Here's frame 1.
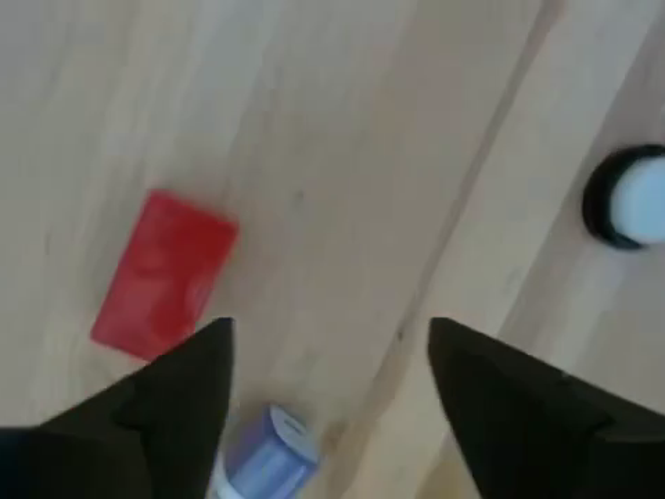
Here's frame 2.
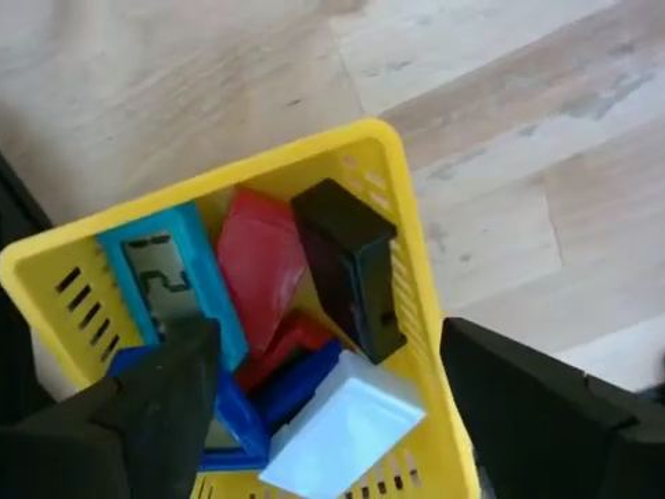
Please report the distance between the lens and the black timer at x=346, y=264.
It's 12.8 cm away.
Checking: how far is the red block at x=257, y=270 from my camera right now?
That's 15.9 cm.
